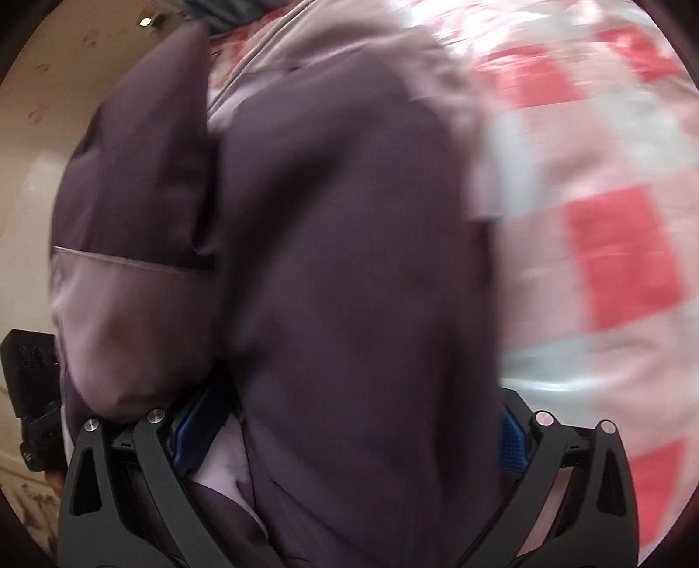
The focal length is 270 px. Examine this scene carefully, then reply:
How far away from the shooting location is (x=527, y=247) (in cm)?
11.3

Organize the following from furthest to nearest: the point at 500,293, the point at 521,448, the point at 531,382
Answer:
the point at 500,293 > the point at 531,382 > the point at 521,448

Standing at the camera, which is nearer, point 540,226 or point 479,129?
point 540,226

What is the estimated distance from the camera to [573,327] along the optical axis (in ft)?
0.294

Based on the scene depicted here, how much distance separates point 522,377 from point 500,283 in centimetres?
4.8

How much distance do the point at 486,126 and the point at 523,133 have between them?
25mm

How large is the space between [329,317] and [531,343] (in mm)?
98

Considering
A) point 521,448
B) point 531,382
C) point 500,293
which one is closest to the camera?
point 521,448

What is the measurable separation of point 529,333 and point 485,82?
0.565ft

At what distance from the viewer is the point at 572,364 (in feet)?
0.282

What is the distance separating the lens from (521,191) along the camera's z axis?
117 mm

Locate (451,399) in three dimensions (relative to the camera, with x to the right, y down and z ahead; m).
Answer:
(0.030, 0.033, 0.069)

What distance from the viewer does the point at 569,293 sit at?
0.094 m

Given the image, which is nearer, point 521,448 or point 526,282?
point 521,448

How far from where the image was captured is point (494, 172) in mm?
128

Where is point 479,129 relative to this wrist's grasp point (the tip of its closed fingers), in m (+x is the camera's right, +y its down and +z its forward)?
(0.081, -0.133, 0.005)

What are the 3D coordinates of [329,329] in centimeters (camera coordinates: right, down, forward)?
(-0.5, 1.2, 7.0)

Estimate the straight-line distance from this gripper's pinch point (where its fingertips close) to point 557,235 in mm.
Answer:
123

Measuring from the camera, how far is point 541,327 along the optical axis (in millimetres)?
101

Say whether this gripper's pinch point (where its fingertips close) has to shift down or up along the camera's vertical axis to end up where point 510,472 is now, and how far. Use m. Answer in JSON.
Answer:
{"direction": "down", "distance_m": 0.022}

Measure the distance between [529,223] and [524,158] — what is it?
42mm

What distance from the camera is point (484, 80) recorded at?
13.4 cm

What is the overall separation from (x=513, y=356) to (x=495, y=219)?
0.232 feet

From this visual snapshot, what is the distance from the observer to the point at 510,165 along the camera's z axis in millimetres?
122

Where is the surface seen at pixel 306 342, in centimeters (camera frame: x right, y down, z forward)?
(-1.1, 1.6, 7.1)

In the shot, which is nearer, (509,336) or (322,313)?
(322,313)
